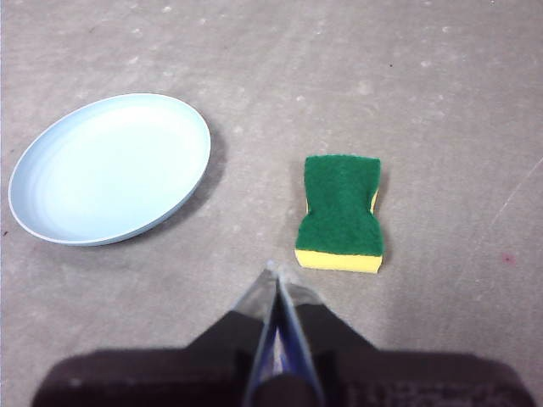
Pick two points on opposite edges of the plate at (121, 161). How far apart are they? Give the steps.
Actual size ≈ 20.0 cm
Edges: (14, 214), (207, 126)
Size in pixels = sqrt((207 - 14)^2 + (214 - 126)^2) = 212 px
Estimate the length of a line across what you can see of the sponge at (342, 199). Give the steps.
Actual size ≈ 10.2 cm
Edges: (338, 269), (346, 155)
Size in pixels = sqrt((346 - 338)^2 + (269 - 155)^2) = 114 px
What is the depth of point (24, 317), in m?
0.317
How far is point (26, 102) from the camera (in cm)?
50.0
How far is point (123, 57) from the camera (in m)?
0.543
